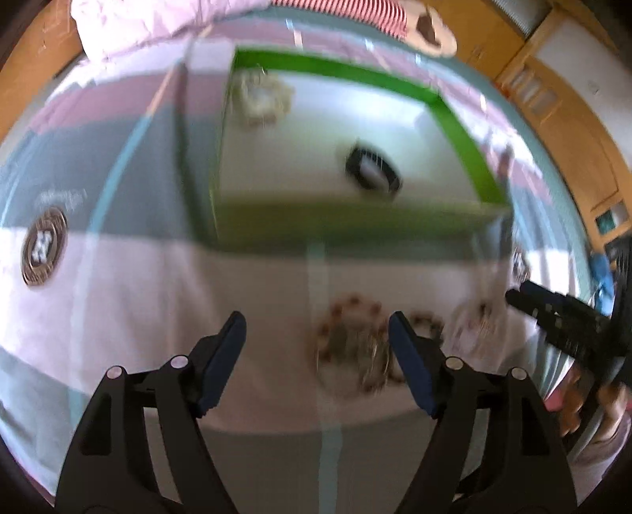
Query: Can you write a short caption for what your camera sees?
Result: A robot gripper hovers over a striped bed where bracelets lie in and around a green-rimmed box.
Query: How far away from the viewer does the bedspread @ (138, 316) sit?
Result: The camera sees the bedspread @ (138, 316) at a depth of 137mm.
Query: How far is the green box @ (454, 119) from me, looking through this camera?
Result: The distance between the lens and the green box @ (454, 119) is 248mm.
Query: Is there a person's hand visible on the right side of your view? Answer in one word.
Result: Yes
Query: Is the point at (304, 42) nearer to the point the photo was taken from than the point at (143, 115)? Answer yes or no.
Result: no
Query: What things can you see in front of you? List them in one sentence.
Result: I can see a striped bedspread, a green-edged box, several bracelets or bands, round medallion-like objects, something pink and pillow-like, a wooden door and another black gripper held by a hand.
Query: Distance of the point at (428, 135) from the lens?
Result: The camera is separated from the point at (428, 135) by 302mm.
